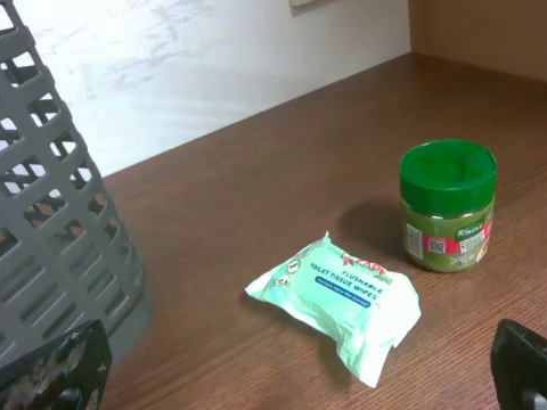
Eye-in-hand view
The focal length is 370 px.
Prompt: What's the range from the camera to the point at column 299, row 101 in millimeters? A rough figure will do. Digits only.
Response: 635

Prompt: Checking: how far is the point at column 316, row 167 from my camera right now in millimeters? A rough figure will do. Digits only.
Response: 456

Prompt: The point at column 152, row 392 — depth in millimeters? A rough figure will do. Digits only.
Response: 277

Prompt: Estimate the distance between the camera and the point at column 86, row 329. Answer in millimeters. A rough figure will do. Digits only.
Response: 89

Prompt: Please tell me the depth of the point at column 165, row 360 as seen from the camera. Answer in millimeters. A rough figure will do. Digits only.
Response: 295

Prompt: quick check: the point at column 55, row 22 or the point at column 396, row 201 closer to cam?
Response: point at column 396, row 201

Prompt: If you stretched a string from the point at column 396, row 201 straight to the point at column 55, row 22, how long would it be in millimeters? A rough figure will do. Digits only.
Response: 474

